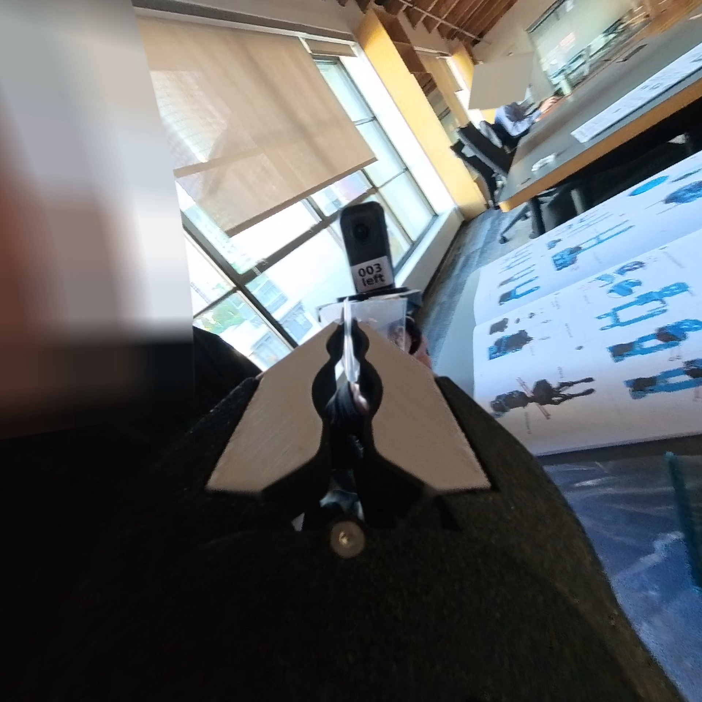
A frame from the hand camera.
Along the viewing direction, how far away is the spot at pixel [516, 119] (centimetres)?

306.2 centimetres.

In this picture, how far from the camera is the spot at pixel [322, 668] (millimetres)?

38 millimetres.

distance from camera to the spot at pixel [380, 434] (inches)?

3.0 inches.

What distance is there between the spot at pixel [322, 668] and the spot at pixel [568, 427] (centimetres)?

23.0 centimetres.

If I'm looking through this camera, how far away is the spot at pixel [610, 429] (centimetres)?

18.8 centimetres.

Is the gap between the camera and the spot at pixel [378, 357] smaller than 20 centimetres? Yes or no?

Yes.

